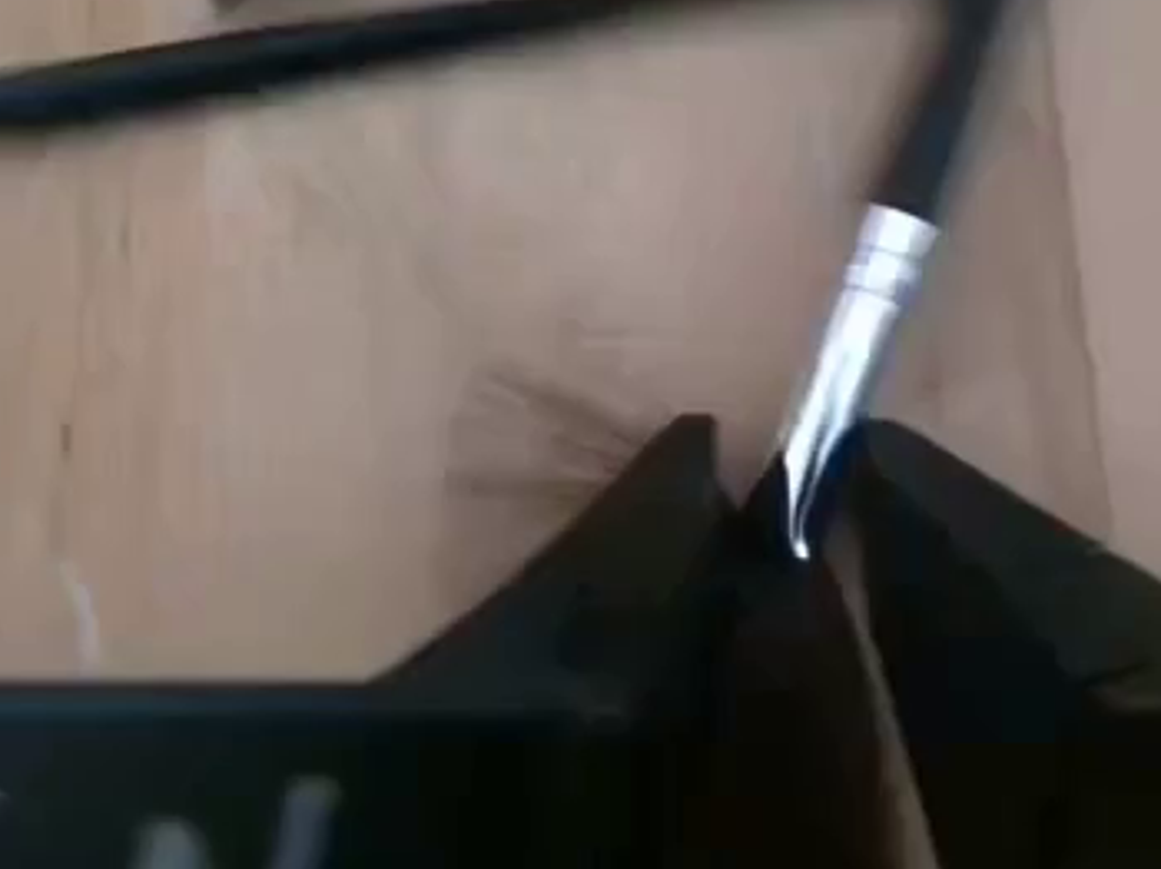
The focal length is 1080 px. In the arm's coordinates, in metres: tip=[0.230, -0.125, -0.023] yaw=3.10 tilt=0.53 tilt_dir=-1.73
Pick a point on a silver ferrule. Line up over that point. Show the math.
Silver ferrule: at (900, 227)
Going straight down, the gripper lands at: (791, 476)
Error right in the picture: about 0.010 m
Error up in the picture: about 0.024 m
Picture right, in the arm's axes = (cos(yaw), sin(yaw)) = (cos(3.10), sin(3.10)) = (-0.999, 0.042)
Picture up, in the arm's axes = (-sin(yaw), cos(yaw)) = (-0.042, -0.999)
Move = error right * picture right + error up * picture up = 0.010 * (-0.999, 0.042) + 0.024 * (-0.042, -0.999) = (-0.011, -0.024) m
New position = tip + move = (0.230, -0.125) + (-0.011, -0.024) = (0.219, -0.149) m
Distance to move = sqrt((-0.011)^2 + (-0.024)^2) = 0.026 m
Lined up before moving (within 0.02 m)? 0.026 >= 0.02, so no
